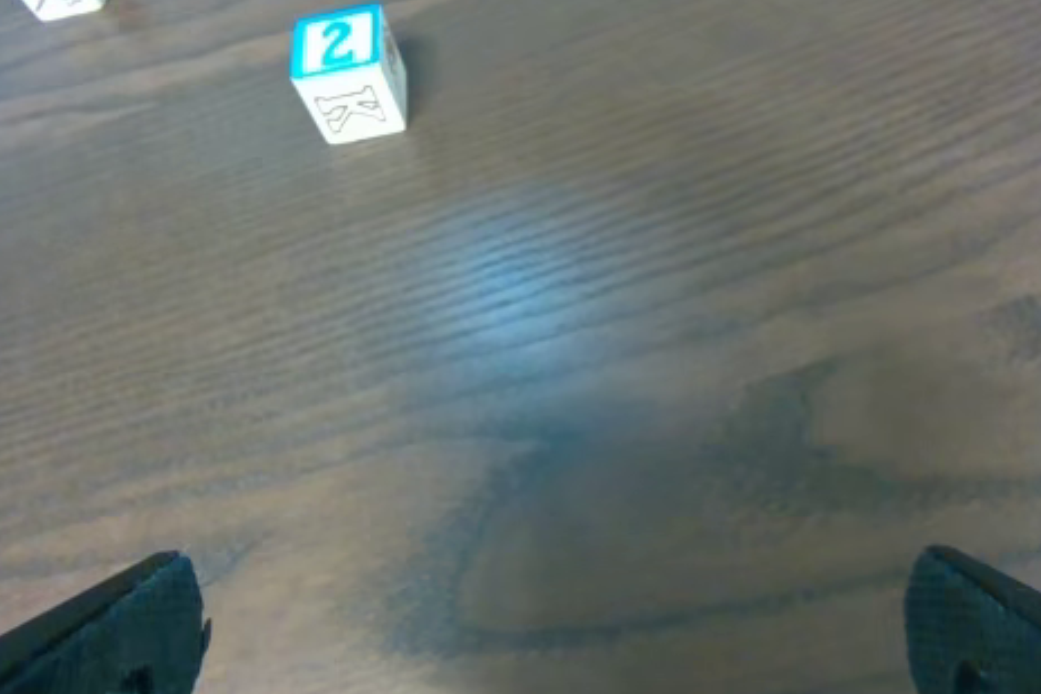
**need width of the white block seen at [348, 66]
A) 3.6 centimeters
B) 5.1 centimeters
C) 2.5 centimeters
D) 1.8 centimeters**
A)

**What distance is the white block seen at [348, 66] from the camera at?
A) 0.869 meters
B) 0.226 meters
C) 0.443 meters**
B)

